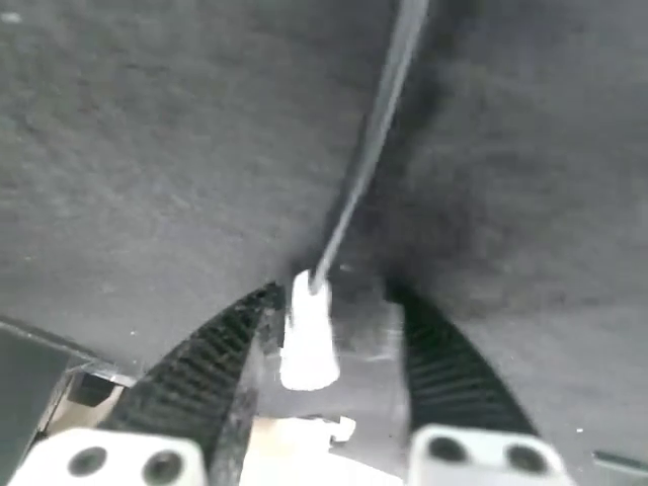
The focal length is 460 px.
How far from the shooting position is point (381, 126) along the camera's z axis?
74mm

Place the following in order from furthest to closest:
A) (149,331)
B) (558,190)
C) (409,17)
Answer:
(149,331) → (558,190) → (409,17)

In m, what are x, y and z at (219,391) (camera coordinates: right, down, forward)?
(-0.020, 0.031, 0.091)

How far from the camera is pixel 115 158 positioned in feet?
0.309

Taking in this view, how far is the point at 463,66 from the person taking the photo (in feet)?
0.206

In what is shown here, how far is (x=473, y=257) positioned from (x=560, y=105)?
0.135 feet

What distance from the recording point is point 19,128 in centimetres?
9.2

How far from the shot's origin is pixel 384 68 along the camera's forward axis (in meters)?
0.066

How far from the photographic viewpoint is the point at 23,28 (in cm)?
7.2

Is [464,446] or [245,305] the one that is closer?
[464,446]

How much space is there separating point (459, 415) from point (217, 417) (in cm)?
4.4

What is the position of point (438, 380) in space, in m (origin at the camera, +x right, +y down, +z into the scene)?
(0.024, 0.029, 0.092)

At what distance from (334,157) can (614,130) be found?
0.043 meters

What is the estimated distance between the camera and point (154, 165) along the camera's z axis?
94mm

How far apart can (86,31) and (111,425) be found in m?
0.066

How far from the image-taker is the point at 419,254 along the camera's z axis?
10.2cm

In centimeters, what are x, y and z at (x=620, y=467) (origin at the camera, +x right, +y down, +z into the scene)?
(14.9, 11.4, 22.5)

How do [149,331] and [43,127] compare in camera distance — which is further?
[149,331]

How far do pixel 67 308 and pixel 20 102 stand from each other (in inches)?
4.13

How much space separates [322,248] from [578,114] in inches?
2.34

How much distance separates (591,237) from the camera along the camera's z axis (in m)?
0.088

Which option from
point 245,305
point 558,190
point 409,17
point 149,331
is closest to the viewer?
point 409,17

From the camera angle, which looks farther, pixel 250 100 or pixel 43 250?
pixel 43 250
